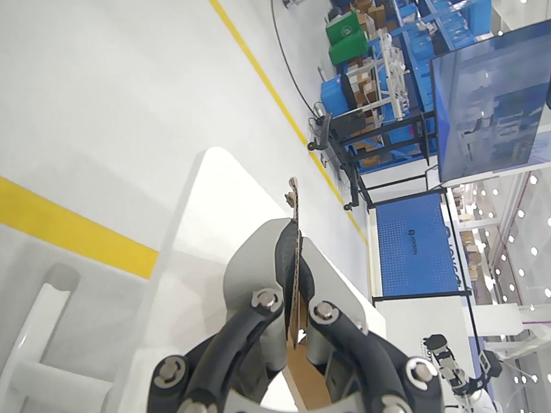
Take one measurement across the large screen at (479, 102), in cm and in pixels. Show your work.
Actual size ~ 80.8 cm
Opposite edges: (436, 106), (546, 98)
Size in pixels = sqrt((546 - 436)**2 + (106 - 98)**2) = 110 px
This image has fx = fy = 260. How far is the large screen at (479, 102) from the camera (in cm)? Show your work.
Distance = focal length * actual size / size in pixels = 260 * 80.8 / 110 = 191.0 cm
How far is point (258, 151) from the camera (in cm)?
153.5
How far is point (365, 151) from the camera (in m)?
3.037
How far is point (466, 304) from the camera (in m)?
3.060
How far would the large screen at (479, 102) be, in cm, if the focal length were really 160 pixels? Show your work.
Distance = focal length * actual size / size in pixels = 160 * 80.8 / 110 = 117.5 cm
